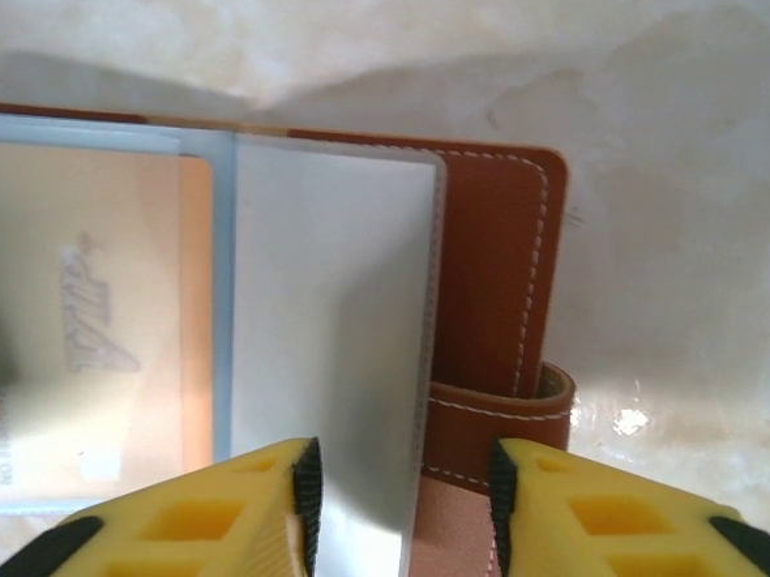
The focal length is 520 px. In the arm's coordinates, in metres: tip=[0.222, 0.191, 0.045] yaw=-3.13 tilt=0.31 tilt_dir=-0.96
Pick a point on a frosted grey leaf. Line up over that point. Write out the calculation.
Frosted grey leaf: at (330, 329)
Where the gripper would land: (406, 463)
Offset right in the image: about -0.015 m
Offset up in the image: about 0.024 m
Image right, in the arm's axes = (cos(yaw), sin(yaw)) = (cos(-3.13), sin(-3.13)) = (-1.000, -0.012)
Image up, in the arm's axes = (-sin(yaw), cos(yaw)) = (0.012, -1.000)
Move = offset right * image right + offset up * image up = -0.015 * (-1.000, -0.012) + 0.024 * (0.012, -1.000) = (0.015, -0.024) m
Goal = tip + move = (0.222, 0.191) + (0.015, -0.024) = (0.237, 0.167) m
Distance to move = sqrt(0.015^2 + (-0.024)^2) = 0.028 m
Lined up to begin with (within 0.02 m)? 0.028 >= 0.02, so no
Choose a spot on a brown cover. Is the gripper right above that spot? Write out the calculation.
Brown cover: at (496, 278)
Where the gripper would land: (406, 463)
Offset right in the image: about 0.014 m
Offset up in the image: about 0.034 m
Image right, in the arm's axes = (cos(yaw), sin(yaw)) = (cos(-3.13), sin(-3.13)) = (-1.000, -0.012)
Image up, in the arm's axes = (-sin(yaw), cos(yaw)) = (0.012, -1.000)
Move = offset right * image right + offset up * image up = 0.014 * (-1.000, -0.012) + 0.034 * (0.012, -1.000) = (-0.014, -0.034) m
Goal = tip + move = (0.222, 0.191) + (-0.014, -0.034) = (0.208, 0.157) m
Distance to move = sqrt((-0.014)^2 + (-0.034)^2) = 0.037 m
Lined up (within 0.02 m)? 0.037 >= 0.02, so no
